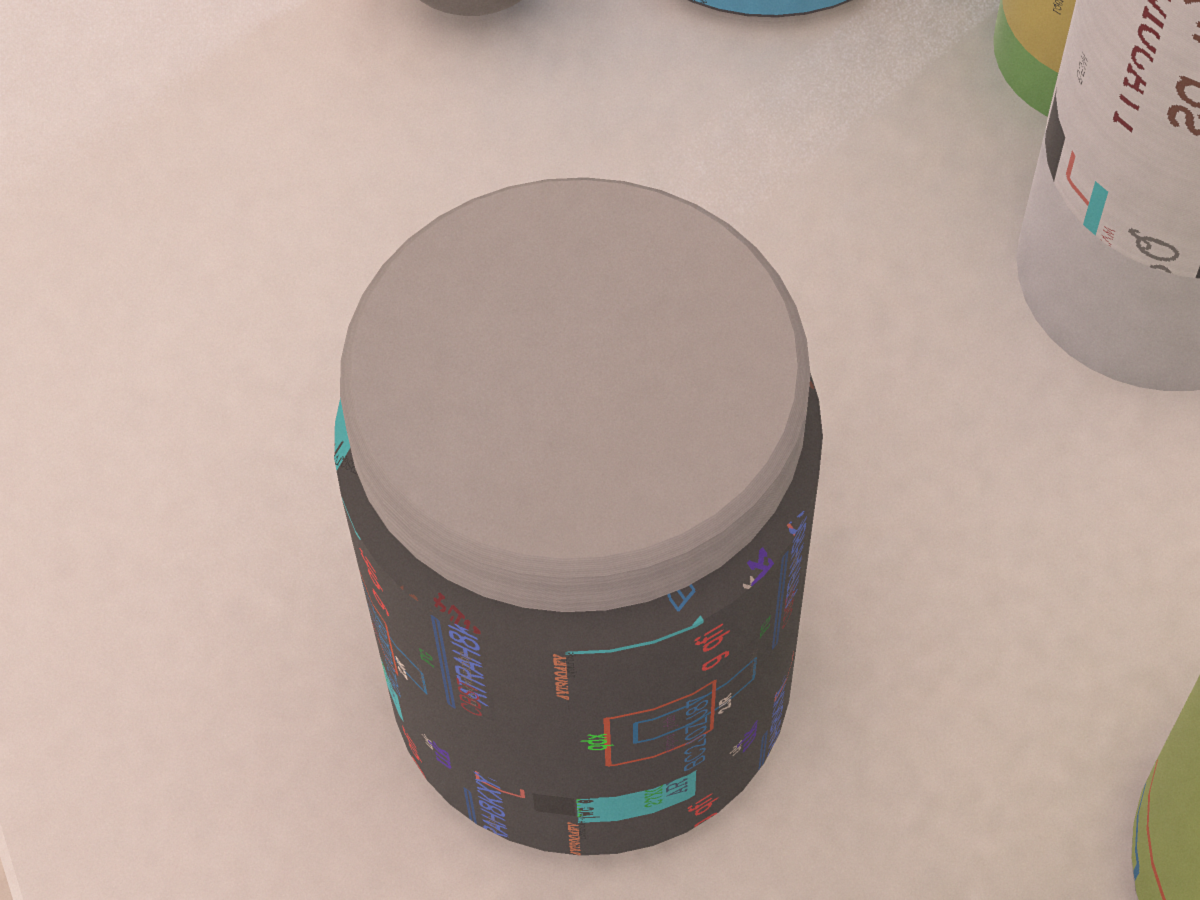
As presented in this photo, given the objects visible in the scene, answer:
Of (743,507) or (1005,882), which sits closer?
(743,507)

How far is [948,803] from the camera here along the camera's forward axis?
416 mm

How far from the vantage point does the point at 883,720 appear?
425 millimetres

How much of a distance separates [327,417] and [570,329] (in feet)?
0.442

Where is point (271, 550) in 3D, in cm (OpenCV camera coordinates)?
(-6.4, 2.0, 44.5)

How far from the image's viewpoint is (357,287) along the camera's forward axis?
47.5 centimetres

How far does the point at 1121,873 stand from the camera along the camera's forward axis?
0.409m

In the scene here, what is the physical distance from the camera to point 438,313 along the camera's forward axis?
13.29 inches

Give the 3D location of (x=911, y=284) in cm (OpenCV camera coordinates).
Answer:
(6.5, -3.4, 47.3)

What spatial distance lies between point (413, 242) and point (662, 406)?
0.155 ft

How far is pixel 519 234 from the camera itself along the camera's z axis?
0.344 m

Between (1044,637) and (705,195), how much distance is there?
0.121m

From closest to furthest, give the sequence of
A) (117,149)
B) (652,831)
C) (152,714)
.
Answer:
(652,831) < (152,714) < (117,149)

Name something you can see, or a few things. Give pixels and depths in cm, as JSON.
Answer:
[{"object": "jar", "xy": [581, 507], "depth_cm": 32.1}]

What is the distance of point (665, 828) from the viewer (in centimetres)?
40.2

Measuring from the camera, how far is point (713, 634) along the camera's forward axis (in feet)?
1.117

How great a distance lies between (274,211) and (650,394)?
179 millimetres

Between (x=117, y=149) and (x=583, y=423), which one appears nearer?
(x=583, y=423)
